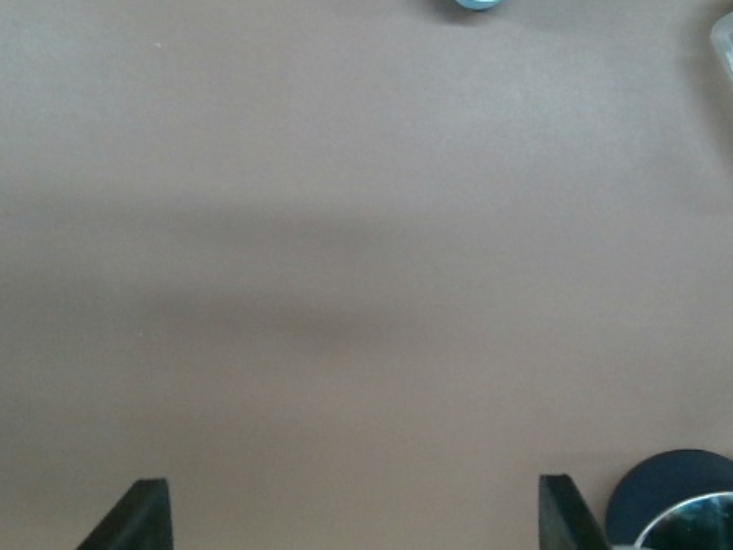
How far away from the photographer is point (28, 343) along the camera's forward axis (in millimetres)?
644

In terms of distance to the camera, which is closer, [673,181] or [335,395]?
[673,181]

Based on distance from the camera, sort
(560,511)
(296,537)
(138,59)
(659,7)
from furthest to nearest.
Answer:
(296,537)
(138,59)
(659,7)
(560,511)

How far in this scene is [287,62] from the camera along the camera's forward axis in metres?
0.557

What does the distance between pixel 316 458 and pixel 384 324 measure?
0.516ft

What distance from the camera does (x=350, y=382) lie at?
0.616m

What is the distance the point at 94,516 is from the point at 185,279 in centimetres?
28.3

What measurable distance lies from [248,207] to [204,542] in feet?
1.177

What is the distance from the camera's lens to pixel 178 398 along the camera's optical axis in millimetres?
639

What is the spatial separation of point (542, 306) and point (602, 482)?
0.628 ft

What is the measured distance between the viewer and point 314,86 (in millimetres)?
559

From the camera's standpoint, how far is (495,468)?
0.619 meters

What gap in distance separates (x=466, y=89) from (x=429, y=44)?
51 millimetres

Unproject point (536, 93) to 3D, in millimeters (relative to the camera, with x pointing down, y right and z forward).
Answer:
(-160, 150, 539)

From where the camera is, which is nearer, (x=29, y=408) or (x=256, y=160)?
(x=256, y=160)

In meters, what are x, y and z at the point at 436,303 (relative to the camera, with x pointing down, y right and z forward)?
(0.026, 0.066, 0.589)

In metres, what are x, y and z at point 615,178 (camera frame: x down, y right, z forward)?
(-0.086, 0.223, 0.547)

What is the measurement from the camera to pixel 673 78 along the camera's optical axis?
523 millimetres

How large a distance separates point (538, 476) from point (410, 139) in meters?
0.351

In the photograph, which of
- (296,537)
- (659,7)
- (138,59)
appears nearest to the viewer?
(659,7)

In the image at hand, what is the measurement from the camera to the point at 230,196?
58.9cm

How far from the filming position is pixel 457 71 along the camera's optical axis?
543mm

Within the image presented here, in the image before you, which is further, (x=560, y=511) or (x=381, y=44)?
(x=381, y=44)
